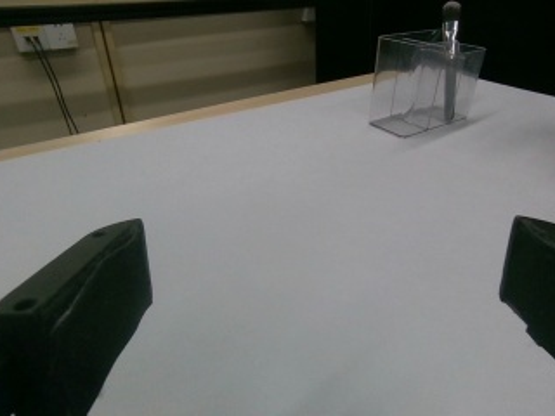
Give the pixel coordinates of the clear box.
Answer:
(427, 82)

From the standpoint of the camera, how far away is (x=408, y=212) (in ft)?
0.96

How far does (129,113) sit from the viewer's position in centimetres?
149.7

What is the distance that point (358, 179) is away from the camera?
1.108 feet

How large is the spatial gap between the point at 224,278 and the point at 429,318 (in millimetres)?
121

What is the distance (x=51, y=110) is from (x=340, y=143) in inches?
49.92

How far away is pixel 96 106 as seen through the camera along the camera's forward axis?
1.40 metres

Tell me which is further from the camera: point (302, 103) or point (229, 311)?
point (302, 103)

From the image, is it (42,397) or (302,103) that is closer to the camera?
(42,397)

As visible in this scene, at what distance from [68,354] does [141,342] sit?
14.4 centimetres

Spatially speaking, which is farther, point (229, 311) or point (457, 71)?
point (457, 71)

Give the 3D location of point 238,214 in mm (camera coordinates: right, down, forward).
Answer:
(-30, 5, 291)

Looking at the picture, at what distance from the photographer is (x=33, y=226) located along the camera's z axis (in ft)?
0.91

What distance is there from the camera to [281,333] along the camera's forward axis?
19.7 cm

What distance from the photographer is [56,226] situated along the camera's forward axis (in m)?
0.28

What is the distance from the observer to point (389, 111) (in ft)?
1.40

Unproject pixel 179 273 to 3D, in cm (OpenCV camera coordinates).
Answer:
(-6.1, 4.1, 23.6)

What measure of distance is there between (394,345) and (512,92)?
1.756 ft
